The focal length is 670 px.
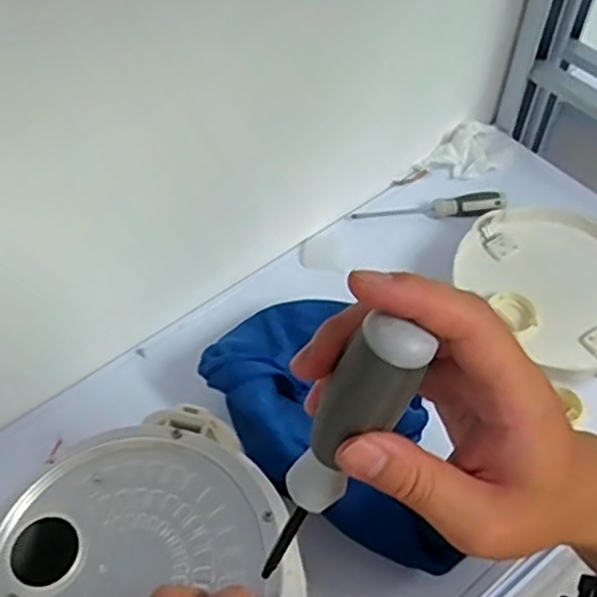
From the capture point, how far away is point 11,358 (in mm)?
710

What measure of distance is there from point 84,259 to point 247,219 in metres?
0.190

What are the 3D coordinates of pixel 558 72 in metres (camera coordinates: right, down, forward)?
(0.339, -0.294, 0.876)

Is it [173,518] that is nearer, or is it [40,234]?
[173,518]

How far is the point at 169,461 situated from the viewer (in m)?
0.451

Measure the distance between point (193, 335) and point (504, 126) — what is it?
1.767ft

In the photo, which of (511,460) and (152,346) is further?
(152,346)

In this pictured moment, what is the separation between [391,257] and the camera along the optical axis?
32.02 inches

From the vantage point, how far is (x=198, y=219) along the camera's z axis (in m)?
0.780

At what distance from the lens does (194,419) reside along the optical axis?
0.471 meters

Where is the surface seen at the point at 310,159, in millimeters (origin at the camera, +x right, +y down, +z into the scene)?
(13, -164, 792)

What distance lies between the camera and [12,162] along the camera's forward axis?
2.307 ft

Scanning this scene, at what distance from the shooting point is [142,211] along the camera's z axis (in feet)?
2.487

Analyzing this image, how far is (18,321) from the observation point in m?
0.711

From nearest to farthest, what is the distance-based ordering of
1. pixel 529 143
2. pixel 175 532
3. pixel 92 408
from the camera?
1. pixel 175 532
2. pixel 92 408
3. pixel 529 143

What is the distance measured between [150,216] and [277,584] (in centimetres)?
46.7

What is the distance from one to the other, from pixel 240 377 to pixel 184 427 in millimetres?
140

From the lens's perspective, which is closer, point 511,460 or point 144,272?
point 511,460

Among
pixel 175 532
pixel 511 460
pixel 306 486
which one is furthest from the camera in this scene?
pixel 175 532

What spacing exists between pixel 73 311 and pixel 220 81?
0.298m

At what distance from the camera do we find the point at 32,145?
2.321ft

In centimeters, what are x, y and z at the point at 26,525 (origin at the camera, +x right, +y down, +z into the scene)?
(-17.2, 14.3, 42.7)

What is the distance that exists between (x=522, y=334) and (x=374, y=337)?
51.9 cm
